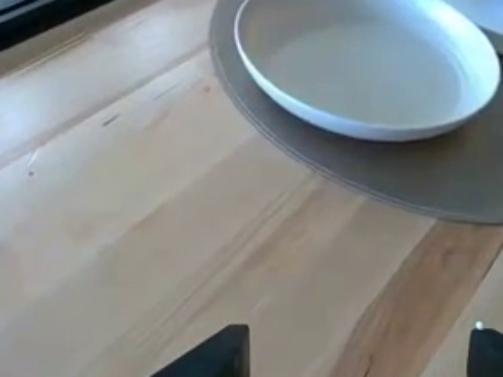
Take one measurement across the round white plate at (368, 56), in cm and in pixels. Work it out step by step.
Real size ≈ 19.5 cm
Opposite edges: (236, 20), (492, 93)
Size in pixels = √((492 - 236)² + (93 - 20)²) = 266 px
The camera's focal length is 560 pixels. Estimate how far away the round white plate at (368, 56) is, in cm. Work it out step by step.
Depth = focal length × real size / size in pixels = 560 × 19.5 / 266 = 41.1 cm
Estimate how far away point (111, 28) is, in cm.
43.7
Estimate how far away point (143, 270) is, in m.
0.311
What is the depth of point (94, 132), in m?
0.367
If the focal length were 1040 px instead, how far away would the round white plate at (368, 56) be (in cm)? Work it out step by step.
Depth = focal length × real size / size in pixels = 1040 × 19.5 / 266 = 76.2 cm
